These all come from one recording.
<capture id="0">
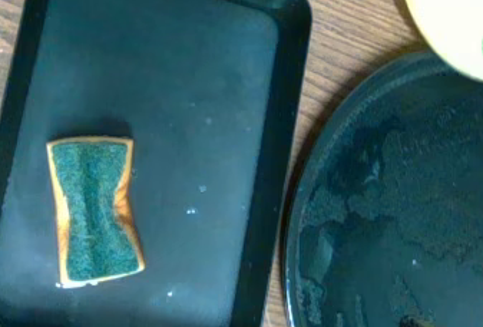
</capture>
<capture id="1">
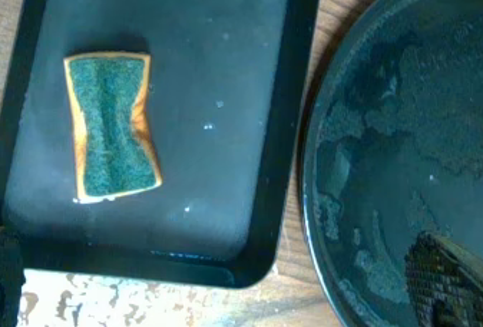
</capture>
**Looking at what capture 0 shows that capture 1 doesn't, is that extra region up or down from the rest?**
up

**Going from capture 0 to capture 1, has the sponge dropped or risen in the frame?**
risen

